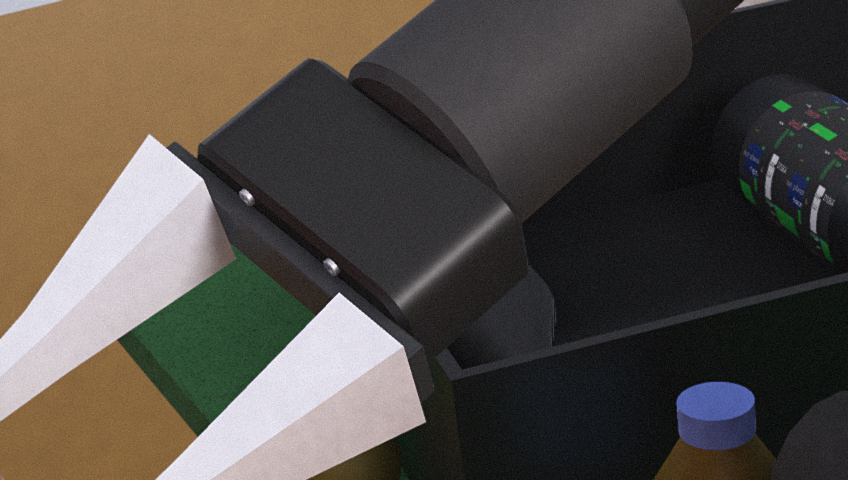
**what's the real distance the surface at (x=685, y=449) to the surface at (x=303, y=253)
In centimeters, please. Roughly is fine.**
28

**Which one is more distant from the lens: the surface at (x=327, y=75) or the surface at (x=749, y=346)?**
surface at (x=749, y=346)

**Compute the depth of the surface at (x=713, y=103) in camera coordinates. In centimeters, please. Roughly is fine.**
118

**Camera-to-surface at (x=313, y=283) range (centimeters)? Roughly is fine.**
44

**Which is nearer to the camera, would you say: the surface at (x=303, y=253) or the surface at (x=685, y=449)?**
surface at (x=303, y=253)

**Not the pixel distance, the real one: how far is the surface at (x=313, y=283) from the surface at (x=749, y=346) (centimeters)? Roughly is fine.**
38

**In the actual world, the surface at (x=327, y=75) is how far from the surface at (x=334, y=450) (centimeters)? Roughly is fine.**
10

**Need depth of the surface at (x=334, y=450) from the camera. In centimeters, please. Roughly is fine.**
43

